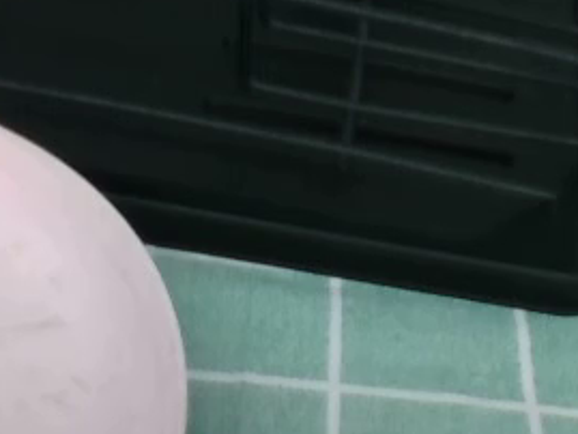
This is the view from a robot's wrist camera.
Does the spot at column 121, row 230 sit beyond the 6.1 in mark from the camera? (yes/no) yes
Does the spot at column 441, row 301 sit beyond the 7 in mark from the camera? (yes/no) yes
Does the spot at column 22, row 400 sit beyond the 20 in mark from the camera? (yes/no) no
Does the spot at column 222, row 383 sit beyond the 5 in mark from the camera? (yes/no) yes
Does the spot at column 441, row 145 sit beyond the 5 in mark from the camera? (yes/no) yes
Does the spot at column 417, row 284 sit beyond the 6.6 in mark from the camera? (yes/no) yes
